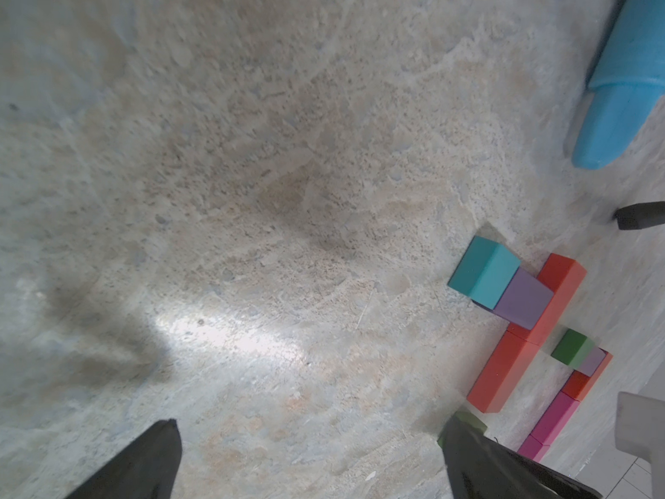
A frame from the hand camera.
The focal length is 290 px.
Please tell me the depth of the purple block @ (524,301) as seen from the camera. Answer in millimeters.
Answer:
About 176 mm
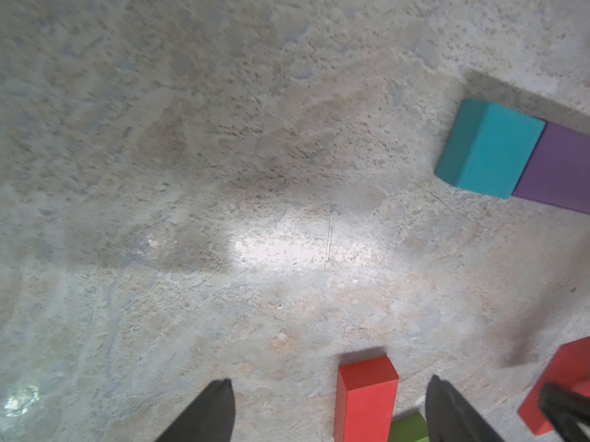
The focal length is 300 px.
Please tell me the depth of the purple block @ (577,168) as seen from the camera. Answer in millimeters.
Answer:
About 127 mm
